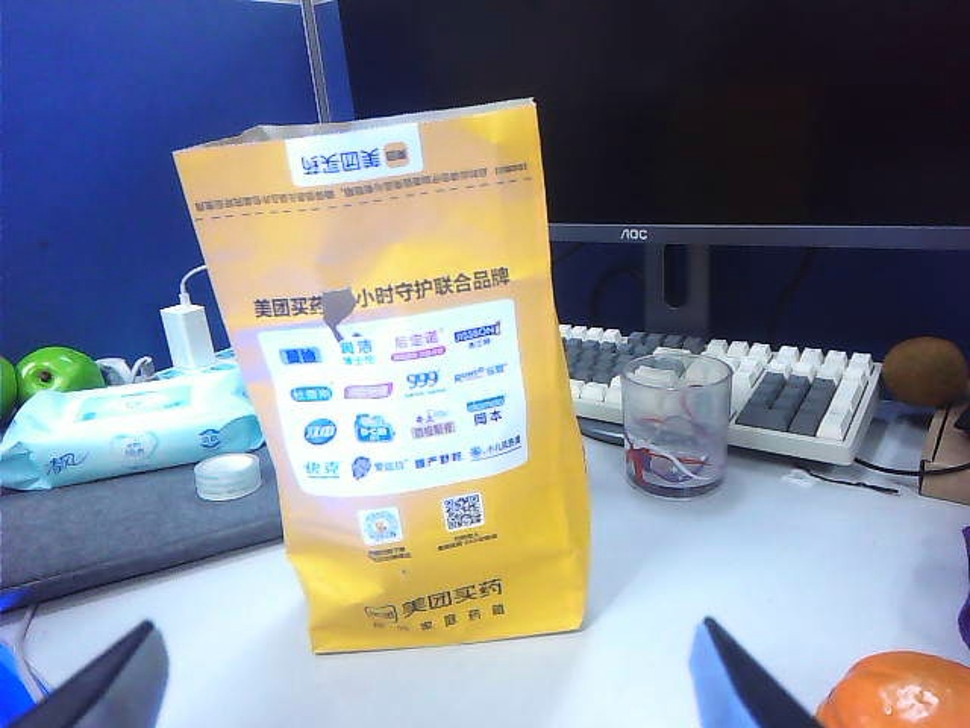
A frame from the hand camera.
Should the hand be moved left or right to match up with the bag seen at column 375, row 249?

Left.

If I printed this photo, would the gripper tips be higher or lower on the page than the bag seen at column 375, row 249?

Lower.

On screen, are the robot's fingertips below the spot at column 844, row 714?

No.

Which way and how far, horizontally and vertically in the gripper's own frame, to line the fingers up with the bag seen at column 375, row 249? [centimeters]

4.6 cm left / 3.1 cm down.

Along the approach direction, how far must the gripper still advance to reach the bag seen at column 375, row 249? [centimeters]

21.2 cm.

